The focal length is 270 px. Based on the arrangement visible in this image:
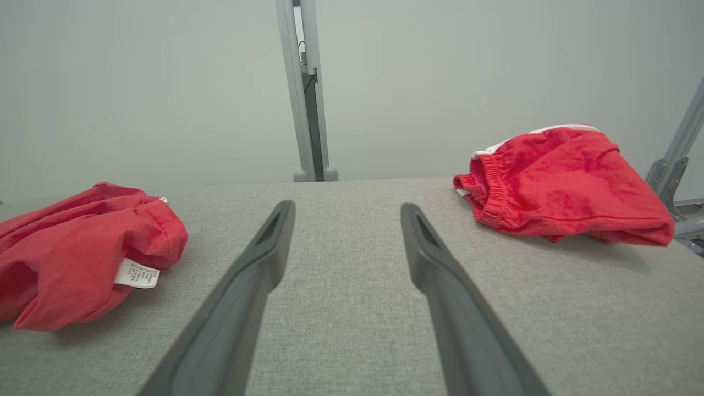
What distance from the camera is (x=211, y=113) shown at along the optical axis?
675 millimetres

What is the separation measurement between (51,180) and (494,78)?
49.97 inches

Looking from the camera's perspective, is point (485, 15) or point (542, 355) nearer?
point (542, 355)

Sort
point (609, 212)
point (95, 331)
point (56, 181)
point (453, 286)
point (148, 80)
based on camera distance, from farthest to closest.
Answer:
point (56, 181) → point (148, 80) → point (609, 212) → point (95, 331) → point (453, 286)

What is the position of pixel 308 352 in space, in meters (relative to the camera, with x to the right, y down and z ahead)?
(-0.029, 0.107, 0.180)

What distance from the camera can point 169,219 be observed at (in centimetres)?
24.4

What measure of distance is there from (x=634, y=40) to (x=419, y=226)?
0.891 meters

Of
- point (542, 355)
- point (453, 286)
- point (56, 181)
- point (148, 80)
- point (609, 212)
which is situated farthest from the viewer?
point (56, 181)

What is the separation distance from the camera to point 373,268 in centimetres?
24.4

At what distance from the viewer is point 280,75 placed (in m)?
0.637

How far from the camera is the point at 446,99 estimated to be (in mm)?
670

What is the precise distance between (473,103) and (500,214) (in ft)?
1.637

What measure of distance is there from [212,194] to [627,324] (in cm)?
47.8

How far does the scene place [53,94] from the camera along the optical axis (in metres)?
0.645

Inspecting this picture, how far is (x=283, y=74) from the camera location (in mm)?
636

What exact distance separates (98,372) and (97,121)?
77.5 cm

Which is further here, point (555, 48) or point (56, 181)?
point (56, 181)

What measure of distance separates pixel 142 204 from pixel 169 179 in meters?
0.611

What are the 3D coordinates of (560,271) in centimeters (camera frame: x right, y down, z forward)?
(18.7, 6.8, 23.3)

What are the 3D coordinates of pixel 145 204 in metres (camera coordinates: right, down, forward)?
(-0.194, 0.009, 0.250)

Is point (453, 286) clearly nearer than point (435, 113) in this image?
Yes

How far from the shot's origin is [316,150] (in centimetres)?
75.6

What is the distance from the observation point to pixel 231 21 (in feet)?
1.901
